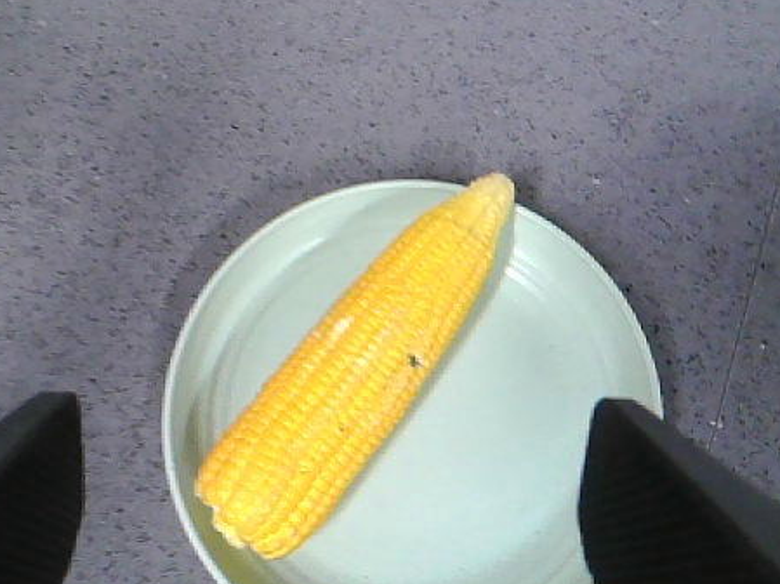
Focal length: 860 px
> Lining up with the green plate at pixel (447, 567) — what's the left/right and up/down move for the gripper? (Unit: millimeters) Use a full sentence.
For the TCP to aim directly at the green plate at pixel (447, 567), the required in-plane correction is 42 millimetres right and 164 millimetres down.
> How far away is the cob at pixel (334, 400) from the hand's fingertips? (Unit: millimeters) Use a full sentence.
The gap from the gripper tips to the cob at pixel (334, 400) is around 200 millimetres.
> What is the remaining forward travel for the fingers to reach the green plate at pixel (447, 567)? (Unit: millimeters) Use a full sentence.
Projected onto the approach axis, the distance from the fingertips to the green plate at pixel (447, 567) comes to 163 millimetres.
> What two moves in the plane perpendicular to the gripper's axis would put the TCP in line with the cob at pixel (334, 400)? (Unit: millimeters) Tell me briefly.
Move 1 millimetre left and 98 millimetres down.
